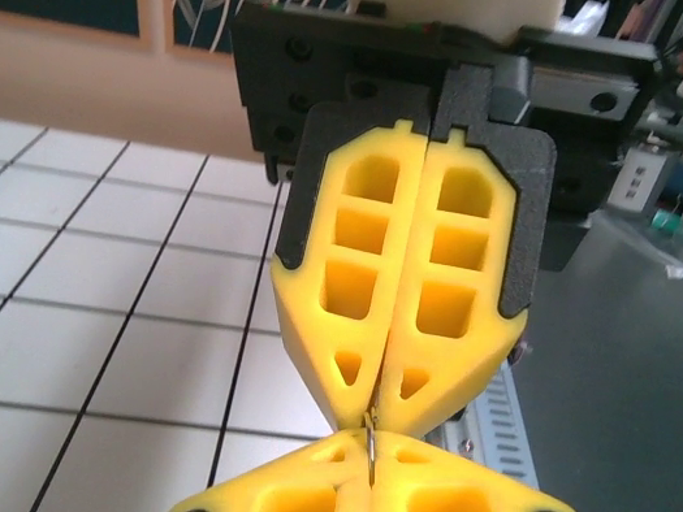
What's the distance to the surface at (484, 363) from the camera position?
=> 9.5 centimeters
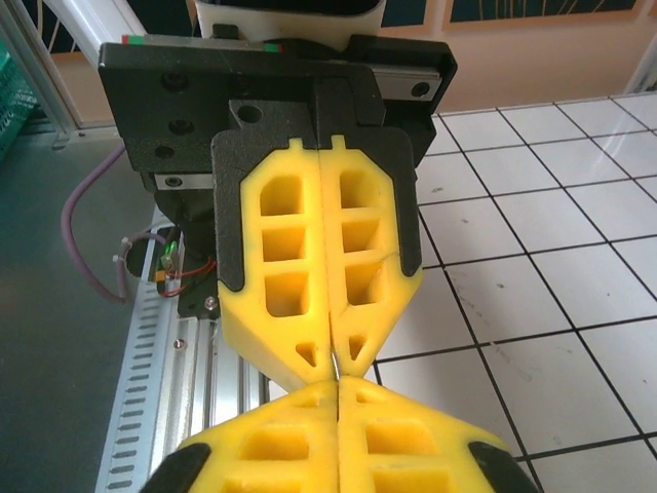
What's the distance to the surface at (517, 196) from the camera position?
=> 52.1 centimeters
